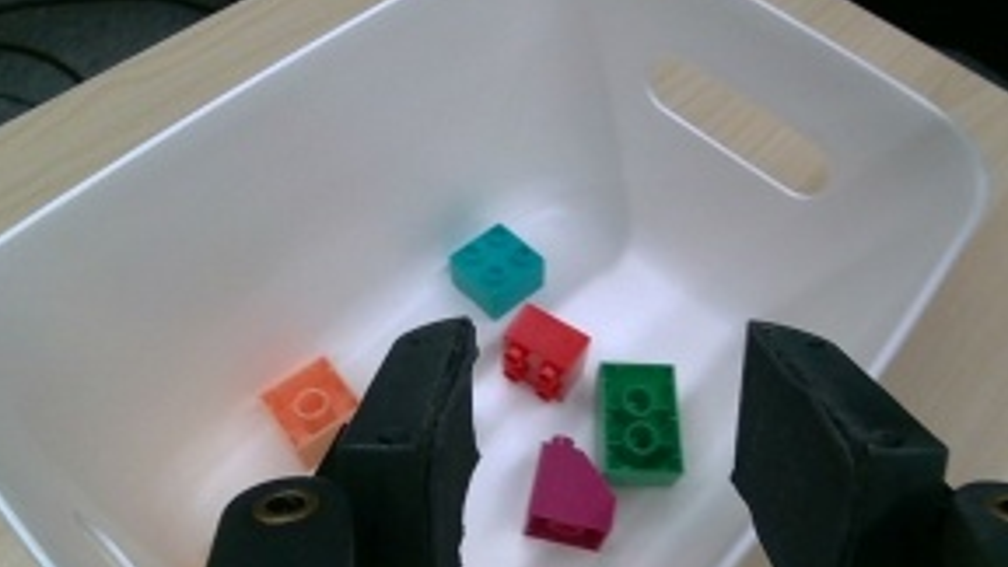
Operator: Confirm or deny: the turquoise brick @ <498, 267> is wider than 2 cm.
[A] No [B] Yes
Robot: B
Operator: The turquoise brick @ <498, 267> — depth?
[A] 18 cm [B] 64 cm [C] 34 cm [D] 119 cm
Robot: C
